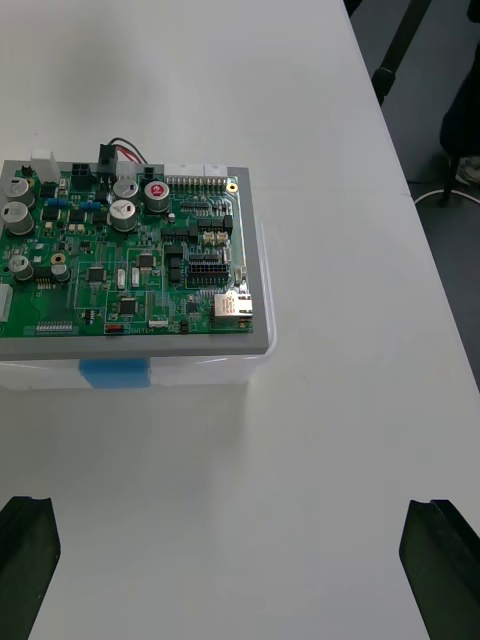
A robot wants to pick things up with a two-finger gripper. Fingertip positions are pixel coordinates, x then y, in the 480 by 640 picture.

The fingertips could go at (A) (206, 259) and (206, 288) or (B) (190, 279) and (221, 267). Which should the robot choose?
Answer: A

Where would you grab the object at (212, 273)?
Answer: [[167, 267], [248, 279]]

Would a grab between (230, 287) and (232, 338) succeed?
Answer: Yes

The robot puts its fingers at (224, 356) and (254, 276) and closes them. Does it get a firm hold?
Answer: Yes

